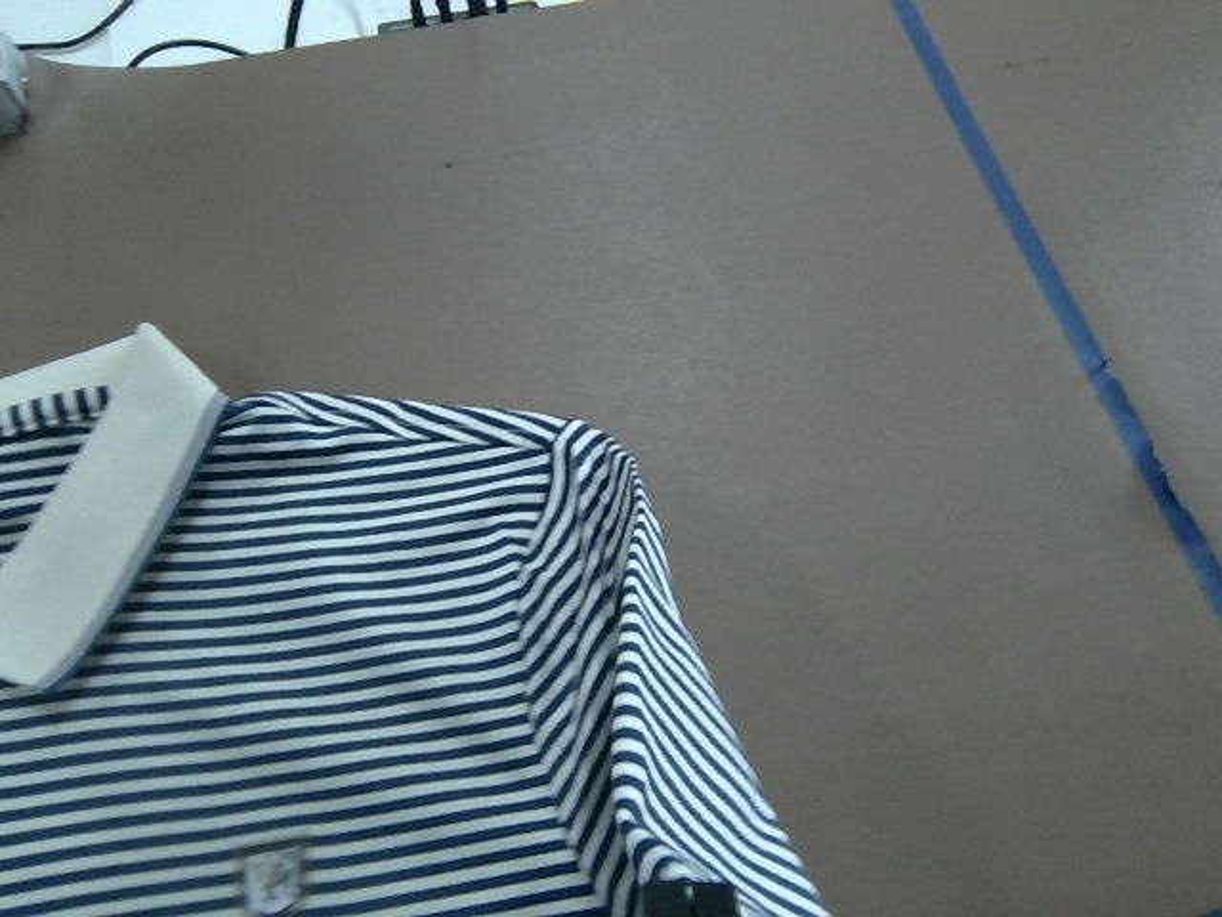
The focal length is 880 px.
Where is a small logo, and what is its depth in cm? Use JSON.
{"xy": [273, 868], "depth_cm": 24.9}
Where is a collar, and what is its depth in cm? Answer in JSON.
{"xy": [69, 572], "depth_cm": 27.0}
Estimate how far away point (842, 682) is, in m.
0.28
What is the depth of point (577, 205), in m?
0.35
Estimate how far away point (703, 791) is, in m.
0.22
